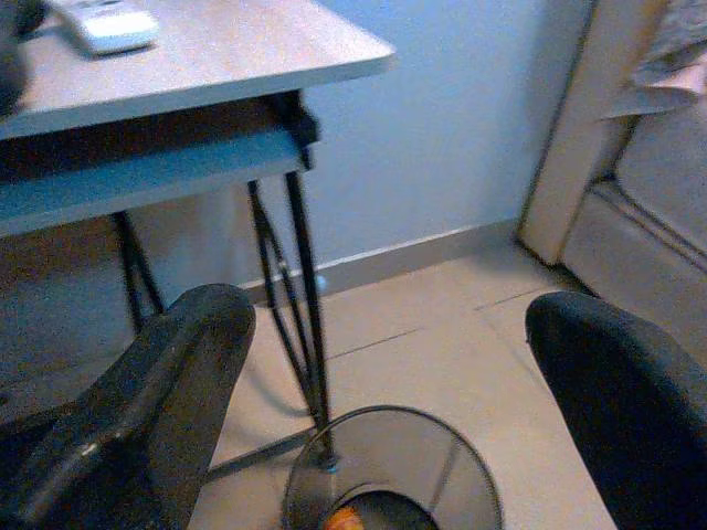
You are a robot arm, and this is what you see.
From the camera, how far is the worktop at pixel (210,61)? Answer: About 30.4 centimeters.
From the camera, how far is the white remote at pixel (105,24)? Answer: About 30.5 centimeters.
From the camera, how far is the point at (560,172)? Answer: About 100.9 centimeters.
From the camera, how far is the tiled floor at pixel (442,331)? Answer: About 99.7 centimeters.
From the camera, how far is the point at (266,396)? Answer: About 84.7 centimeters.
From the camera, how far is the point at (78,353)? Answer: About 55.2 centimeters.
